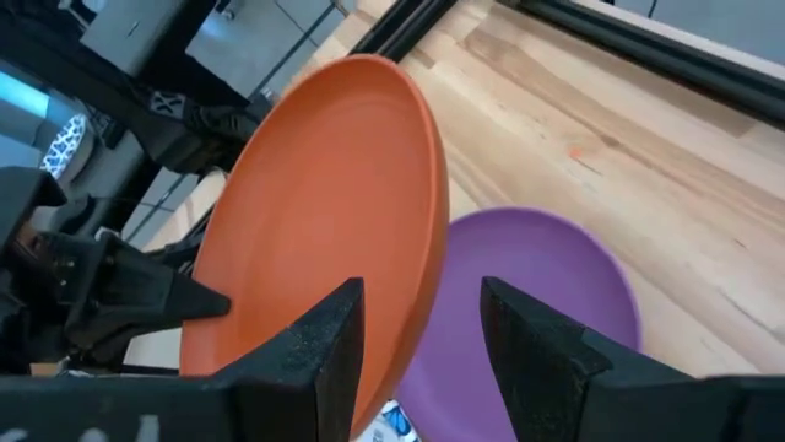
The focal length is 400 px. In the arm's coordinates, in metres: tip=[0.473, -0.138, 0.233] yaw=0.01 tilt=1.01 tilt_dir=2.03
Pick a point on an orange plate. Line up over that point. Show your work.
Orange plate: at (331, 214)
Going straight down, the gripper lands at: (593, 384)
Gap right in the picture ≈ -0.075 m
Gap up in the picture ≈ 0.069 m
Picture right, in the arm's axes = (cos(yaw), sin(yaw)) = (cos(0.01), sin(0.01)) = (1.000, 0.010)
Picture up, in the arm's axes = (-sin(yaw), cos(yaw)) = (-0.010, 1.000)
Move = gap right · picture right + gap up · picture up = -0.075 · (1.000, 0.010) + 0.069 · (-0.010, 1.000) = (-0.076, 0.068) m
Goal = tip + move = (0.473, -0.138) + (-0.076, 0.068) = (0.397, -0.070) m
Length of the move = √((-0.076)² + 0.068²) = 0.102 m
Lined up already (within 0.02 m)? 0.102 ≥ 0.02, so no
